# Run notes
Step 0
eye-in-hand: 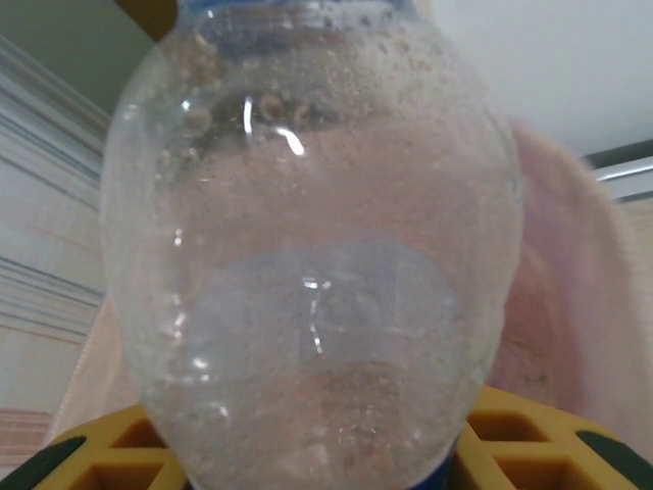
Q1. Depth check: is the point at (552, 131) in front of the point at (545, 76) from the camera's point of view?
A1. No.

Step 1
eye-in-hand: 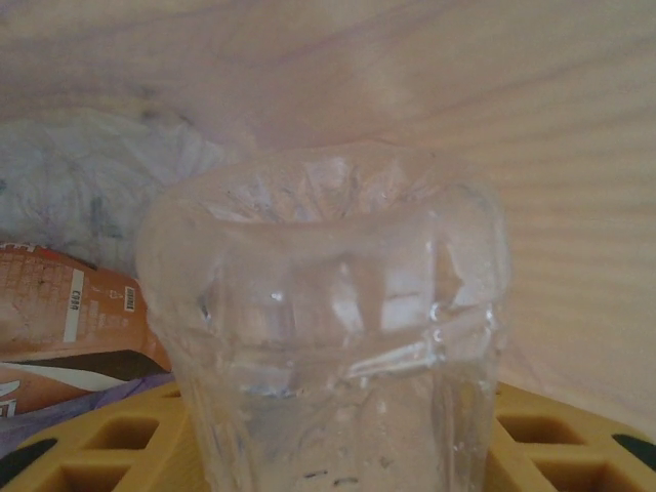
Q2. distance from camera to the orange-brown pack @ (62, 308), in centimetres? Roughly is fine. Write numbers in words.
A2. Thirteen centimetres.

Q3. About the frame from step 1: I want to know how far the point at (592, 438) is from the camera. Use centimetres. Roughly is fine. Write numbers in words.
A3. Six centimetres.

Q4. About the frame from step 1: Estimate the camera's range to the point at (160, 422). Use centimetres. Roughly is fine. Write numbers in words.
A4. Seven centimetres.

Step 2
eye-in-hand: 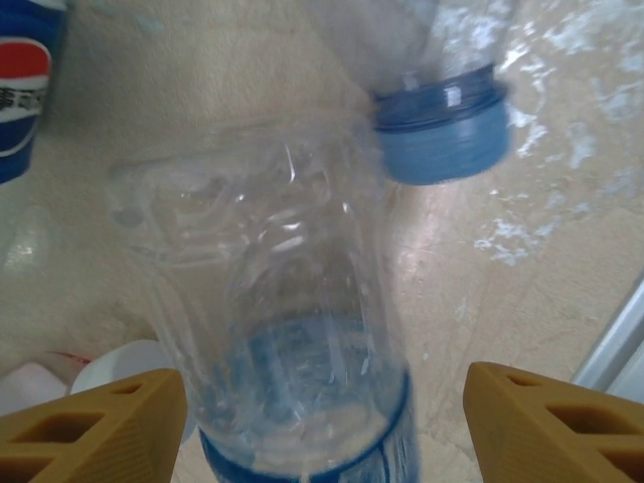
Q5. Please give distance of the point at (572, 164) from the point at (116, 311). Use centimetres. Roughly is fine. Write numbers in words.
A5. Sixteen centimetres.

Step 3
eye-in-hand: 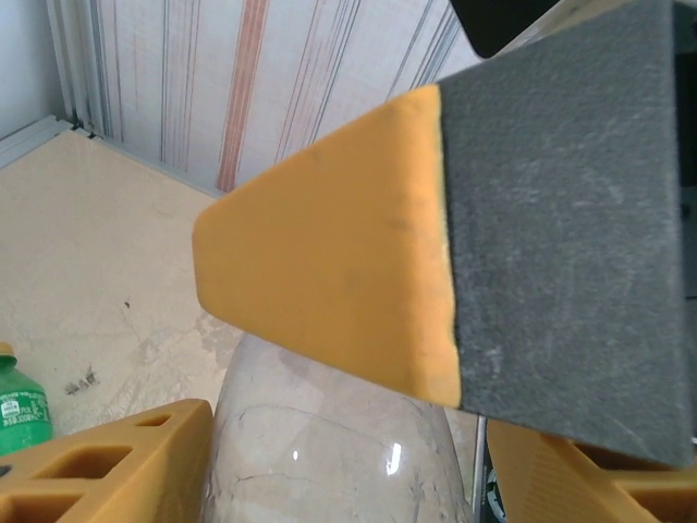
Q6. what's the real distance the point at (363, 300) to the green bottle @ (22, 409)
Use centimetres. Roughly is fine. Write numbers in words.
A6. Forty-one centimetres.

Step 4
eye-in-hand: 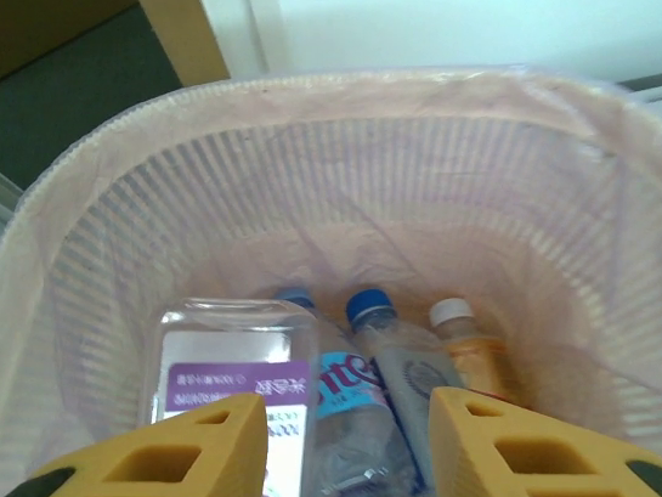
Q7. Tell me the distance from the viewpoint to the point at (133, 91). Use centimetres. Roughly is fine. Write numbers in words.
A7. One hundred fifty-five centimetres.

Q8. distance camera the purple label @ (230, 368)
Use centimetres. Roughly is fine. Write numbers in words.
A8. Nineteen centimetres.

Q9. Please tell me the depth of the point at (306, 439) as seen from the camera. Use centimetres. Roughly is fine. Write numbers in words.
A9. Eighteen centimetres.

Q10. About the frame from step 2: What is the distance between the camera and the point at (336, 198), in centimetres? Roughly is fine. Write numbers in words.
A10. Twelve centimetres.

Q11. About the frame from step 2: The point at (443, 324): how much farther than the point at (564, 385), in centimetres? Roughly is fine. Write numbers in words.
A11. Seven centimetres.

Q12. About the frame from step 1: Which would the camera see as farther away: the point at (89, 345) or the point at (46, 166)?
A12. The point at (46, 166).

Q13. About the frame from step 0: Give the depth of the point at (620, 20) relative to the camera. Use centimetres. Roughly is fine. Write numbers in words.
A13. Thirty-four centimetres.

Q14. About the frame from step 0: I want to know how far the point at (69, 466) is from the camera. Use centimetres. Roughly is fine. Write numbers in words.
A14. Six centimetres.

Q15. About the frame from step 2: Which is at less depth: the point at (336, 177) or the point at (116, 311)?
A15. The point at (336, 177).

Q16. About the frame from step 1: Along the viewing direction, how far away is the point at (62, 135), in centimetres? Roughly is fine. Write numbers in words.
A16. Sixteen centimetres.

